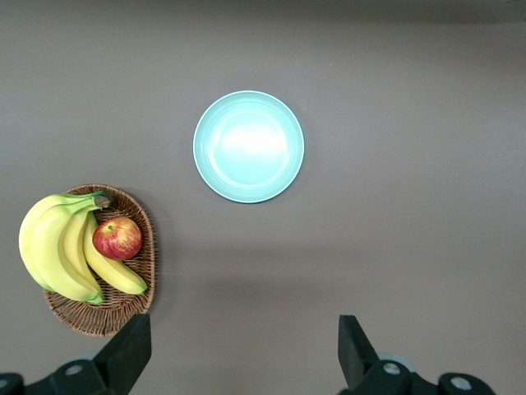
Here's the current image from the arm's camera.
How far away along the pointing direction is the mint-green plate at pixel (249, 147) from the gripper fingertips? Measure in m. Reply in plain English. Projected onto the approach axis, the distance from the fingertips to the mint-green plate at pixel (249, 147) comes to 0.429 m.
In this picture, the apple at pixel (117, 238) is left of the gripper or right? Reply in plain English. Horizontally, the apple at pixel (117, 238) is offset from the gripper to the left.
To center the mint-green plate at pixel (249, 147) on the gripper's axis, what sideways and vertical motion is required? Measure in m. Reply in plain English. In the gripper frame, pointing the fingers straight at the mint-green plate at pixel (249, 147) calls for a shift of 0.020 m to the left and 0.122 m up.
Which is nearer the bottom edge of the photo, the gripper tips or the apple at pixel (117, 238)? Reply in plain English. The gripper tips are closer to the bottom edge than the apple at pixel (117, 238).
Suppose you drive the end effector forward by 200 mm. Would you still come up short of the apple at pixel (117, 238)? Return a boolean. True
